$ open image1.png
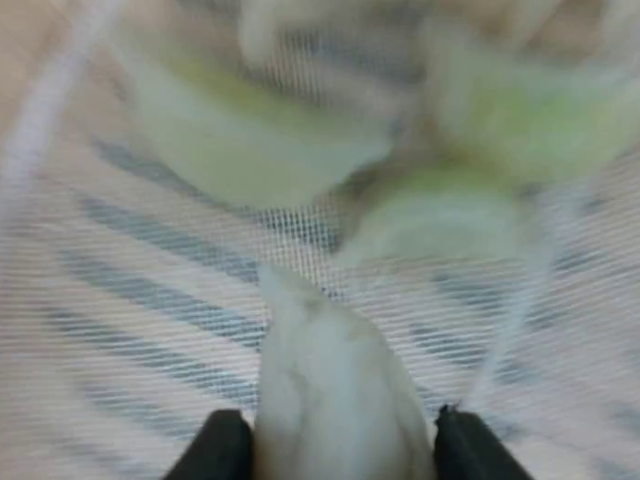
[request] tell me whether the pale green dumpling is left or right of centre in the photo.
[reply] right
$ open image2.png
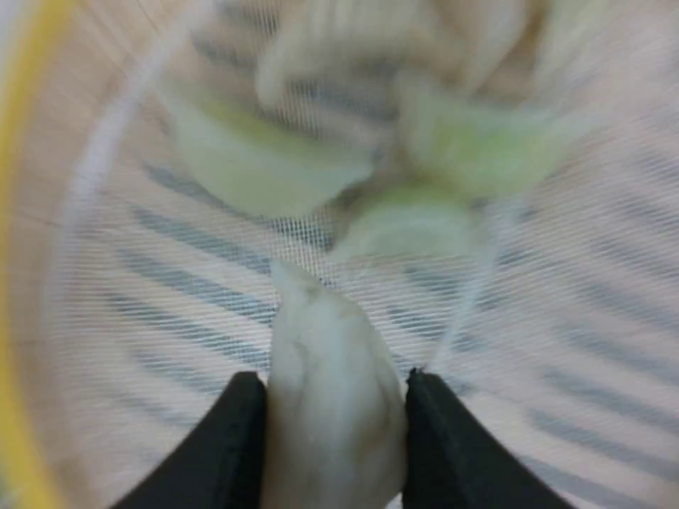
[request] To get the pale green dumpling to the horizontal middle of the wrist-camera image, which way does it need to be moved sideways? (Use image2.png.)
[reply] left
